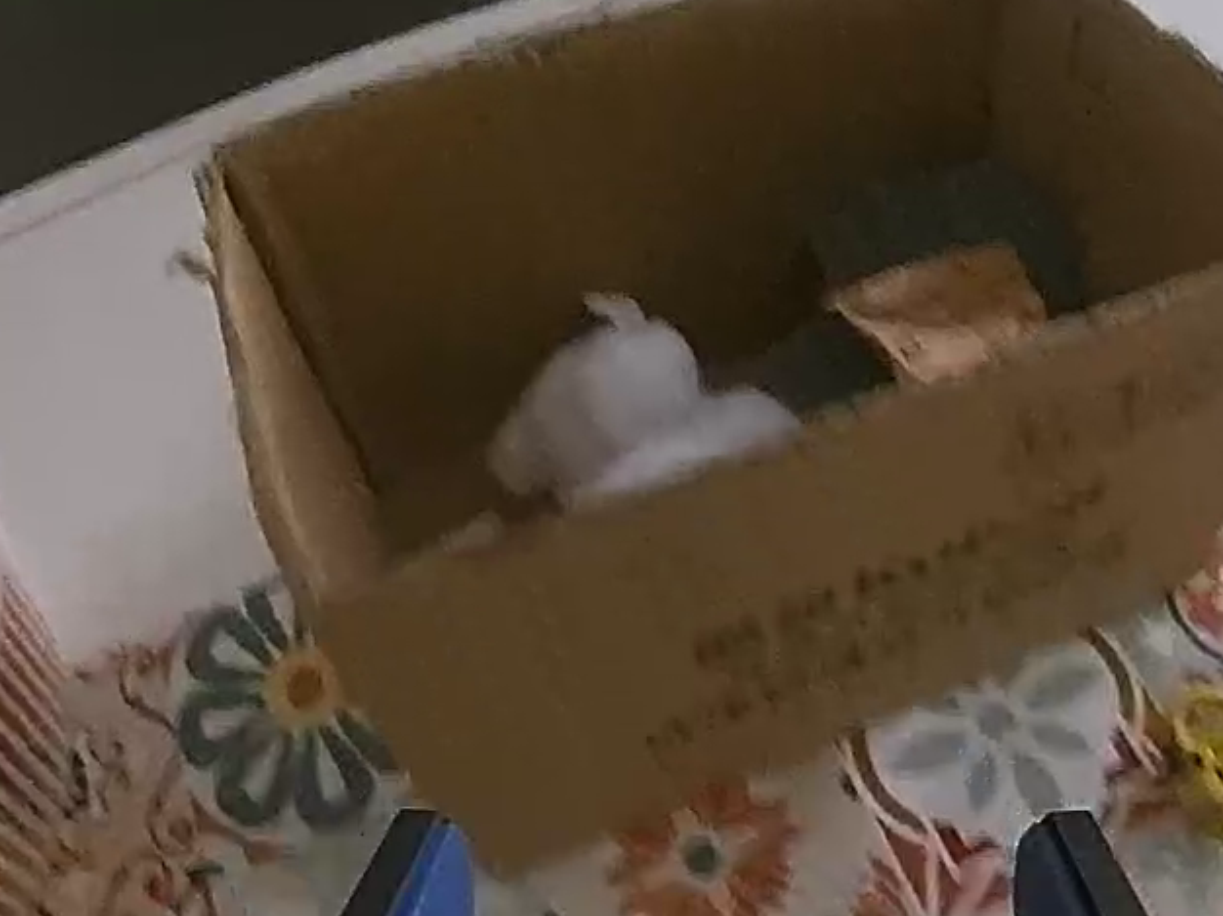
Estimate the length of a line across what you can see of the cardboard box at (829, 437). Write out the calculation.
Physical size ≈ 19.7 cm
Endpoints: (661, 6), (930, 696)
Size in the image = √((930 - 661)² + (696 - 6)²) = 741 px
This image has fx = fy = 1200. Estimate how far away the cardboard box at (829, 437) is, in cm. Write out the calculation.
Distance from the camera = focal length · physical size / size in the image = 1200 · 19.7 / 741 = 31.9 cm
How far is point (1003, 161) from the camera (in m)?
0.367
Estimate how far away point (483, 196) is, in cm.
31.2
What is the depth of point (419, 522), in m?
0.374
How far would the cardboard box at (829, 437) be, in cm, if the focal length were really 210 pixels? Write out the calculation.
Distance from the camera = focal length · physical size / size in the image = 210 · 19.7 / 741 = 5.6 cm
